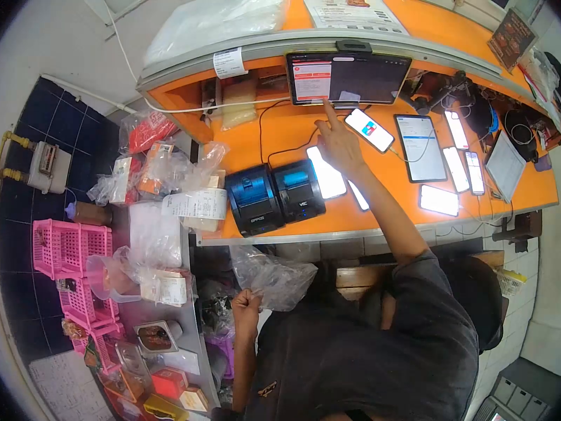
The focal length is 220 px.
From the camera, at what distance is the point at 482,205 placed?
0.528 m

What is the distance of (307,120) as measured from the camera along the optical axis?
639 mm

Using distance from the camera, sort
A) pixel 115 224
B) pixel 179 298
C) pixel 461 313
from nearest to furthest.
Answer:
1. pixel 461 313
2. pixel 179 298
3. pixel 115 224

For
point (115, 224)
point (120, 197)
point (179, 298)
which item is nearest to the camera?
point (179, 298)

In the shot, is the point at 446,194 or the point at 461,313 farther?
the point at 446,194

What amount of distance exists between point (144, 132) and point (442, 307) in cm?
102.3

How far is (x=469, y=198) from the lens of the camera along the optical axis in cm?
54.0

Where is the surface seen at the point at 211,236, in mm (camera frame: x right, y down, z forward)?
(-208, 79, 625)

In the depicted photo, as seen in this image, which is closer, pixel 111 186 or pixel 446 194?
pixel 446 194

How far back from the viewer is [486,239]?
122.1 cm

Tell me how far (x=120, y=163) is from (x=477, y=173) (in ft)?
4.389

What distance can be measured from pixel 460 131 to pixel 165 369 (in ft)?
4.668

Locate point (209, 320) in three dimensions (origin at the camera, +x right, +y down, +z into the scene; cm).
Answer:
(-34.4, 52.6, 90.2)

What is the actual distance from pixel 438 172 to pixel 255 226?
2.017ft

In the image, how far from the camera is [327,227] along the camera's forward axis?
846 mm

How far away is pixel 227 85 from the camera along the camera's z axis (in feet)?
2.118

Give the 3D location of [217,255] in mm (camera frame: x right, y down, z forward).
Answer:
(-373, 262, 1219)

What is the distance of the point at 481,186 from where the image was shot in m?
0.531

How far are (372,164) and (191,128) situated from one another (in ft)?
1.842

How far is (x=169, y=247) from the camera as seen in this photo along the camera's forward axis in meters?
0.610

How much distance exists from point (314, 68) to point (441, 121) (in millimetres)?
593

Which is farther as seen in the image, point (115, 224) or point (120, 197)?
point (115, 224)

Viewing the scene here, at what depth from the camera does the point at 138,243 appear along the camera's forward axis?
63.9cm
